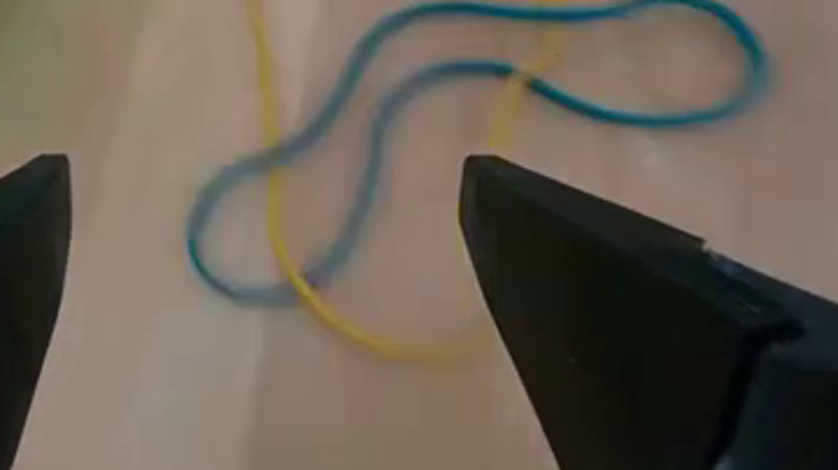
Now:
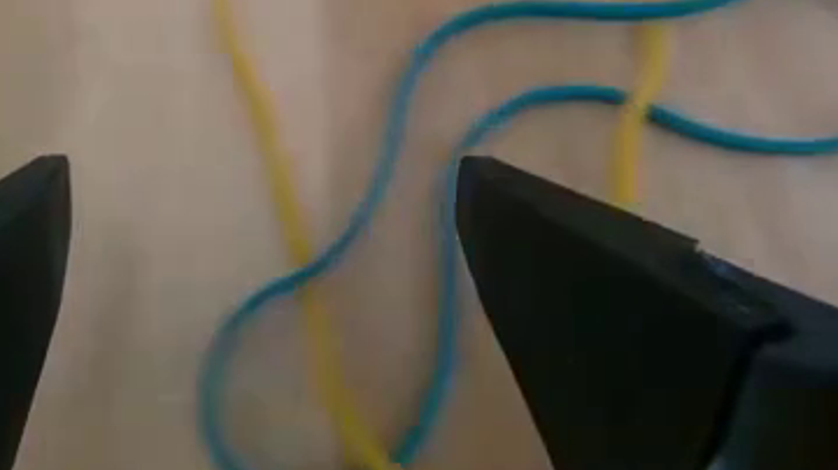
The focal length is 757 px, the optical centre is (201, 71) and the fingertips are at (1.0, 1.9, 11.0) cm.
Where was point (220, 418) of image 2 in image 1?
[200, 244]
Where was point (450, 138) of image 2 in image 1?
[389, 85]
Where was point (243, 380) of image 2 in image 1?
[219, 220]
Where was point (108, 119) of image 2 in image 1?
[164, 57]
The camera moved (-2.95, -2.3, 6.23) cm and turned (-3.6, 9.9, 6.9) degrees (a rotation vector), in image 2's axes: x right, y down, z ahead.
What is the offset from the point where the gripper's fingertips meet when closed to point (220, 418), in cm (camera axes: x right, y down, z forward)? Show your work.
Match in image 1: (200, 244)
Lens distortion: small
Without the rotation = (200, 244) rotated by (3.6, -9.9, -6.9) degrees = (87, 203)
Disparity in y = 203 - 418 = -215 px
Pixels from centre = 203 - 71 = 132 px
Depth = (focal length * move down - pixels from centre * move ahead) / disparity = (757 * (-2.3) - 132 * 6.23) / (-215) = (-1741.1 - 822.36) / (-215) = -2563.46 / (-215) = 11.9 cm
Right of the camera = (x - centre x) * depth / focal length = (220 - 201) * 11.9 / 757 = 0.3 cm
Down from the camera = (y - centre y) * depth / focal length = (418 - 71) * 11.9 / 757 = 5.5 cm
Offset = (right, down, depth) - fingertips = (0.3, 5.5, 11.9) - (1.0, 1.9, 11.0) = (-0.7, 3.6, 0.9) cm
Would closing now pinch that exact spot? no
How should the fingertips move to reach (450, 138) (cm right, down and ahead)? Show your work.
Match in image 1: (389, 85)
Lens distortion: small
Without the rotation = (389, 85) rotated by (3.6, -9.9, -6.9) degrees = (252, 23)
Disparity in x = 252 - 450 = -198 px
Pixels from centre = 252 - 201 = 51 px
Depth = (focal length * move right - pixels from centre * move ahead) / disparity = (757 * (-2.95) - 51 * 6.23) / (-198) = (-2233.15 - 317.73) / (-198) = -2550.88 / (-198) = 12.9 cm
Right of the camera = (x - centre x) * depth / focal length = (450 - 201) * 12.9 / 757 = 4.2 cm
Down from the camera = (y - centre y) * depth / focal length = (138 - 71) * 12.9 / 757 = 1.1 cm
Offset = (right, down, depth) - fingertips = (4.2, 1.1, 12.9) - (1.0, 1.9, 11.0) = (3.2, -0.8, 1.9) cm
Would closing now pinch that exact spot? no
